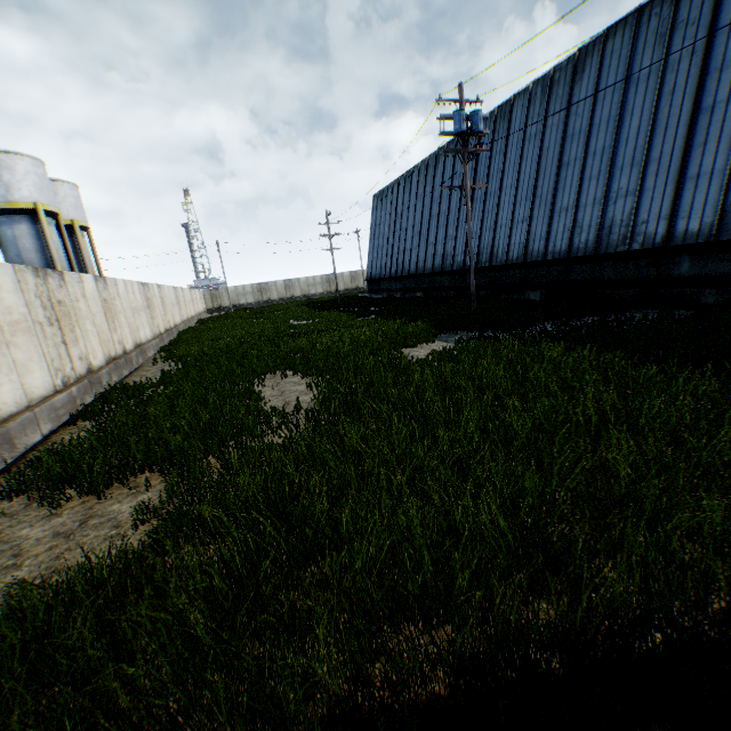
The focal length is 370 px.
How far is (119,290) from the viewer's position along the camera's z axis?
1491 cm

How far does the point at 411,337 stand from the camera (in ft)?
44.2

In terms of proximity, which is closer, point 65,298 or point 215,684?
point 215,684

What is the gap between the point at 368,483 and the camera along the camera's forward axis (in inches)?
155

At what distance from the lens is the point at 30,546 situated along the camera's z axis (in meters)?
4.30

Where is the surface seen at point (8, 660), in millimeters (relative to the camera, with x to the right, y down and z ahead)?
(-2340, 1936, 2396)

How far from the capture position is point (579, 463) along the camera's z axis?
153 inches

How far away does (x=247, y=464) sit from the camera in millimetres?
5238

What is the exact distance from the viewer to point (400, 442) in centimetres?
474

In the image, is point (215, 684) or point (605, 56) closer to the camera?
point (215, 684)

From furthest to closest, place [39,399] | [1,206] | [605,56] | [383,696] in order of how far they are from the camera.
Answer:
1. [1,206]
2. [605,56]
3. [39,399]
4. [383,696]

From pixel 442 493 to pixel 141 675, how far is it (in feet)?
8.14

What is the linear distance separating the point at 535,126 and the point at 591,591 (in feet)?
78.2

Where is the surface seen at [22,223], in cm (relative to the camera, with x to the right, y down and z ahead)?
(-2177, -902, 2319)

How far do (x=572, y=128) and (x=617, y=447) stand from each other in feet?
64.4

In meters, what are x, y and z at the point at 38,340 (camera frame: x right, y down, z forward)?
(-7.39, -0.55, 8.25)

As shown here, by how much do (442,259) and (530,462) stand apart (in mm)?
26053

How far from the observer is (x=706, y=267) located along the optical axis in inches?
496

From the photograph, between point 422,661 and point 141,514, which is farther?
point 141,514

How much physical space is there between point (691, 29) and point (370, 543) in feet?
67.0

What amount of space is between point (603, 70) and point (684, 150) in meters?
6.28

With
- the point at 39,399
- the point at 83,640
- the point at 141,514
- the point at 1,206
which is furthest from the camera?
the point at 1,206

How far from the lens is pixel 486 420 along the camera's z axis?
496 cm
